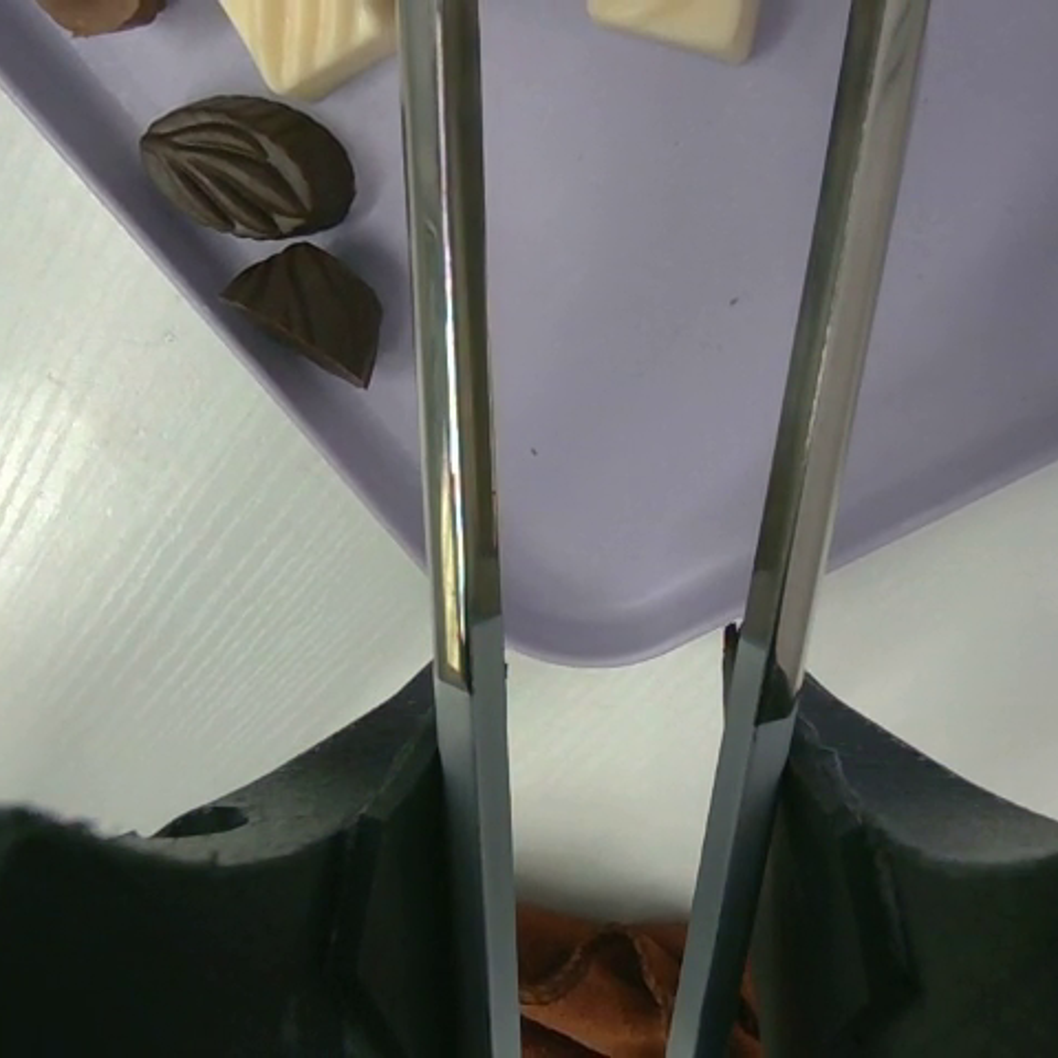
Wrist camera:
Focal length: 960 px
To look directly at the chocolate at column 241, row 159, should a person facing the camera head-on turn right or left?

right

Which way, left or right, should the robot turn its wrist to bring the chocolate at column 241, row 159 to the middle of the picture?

left

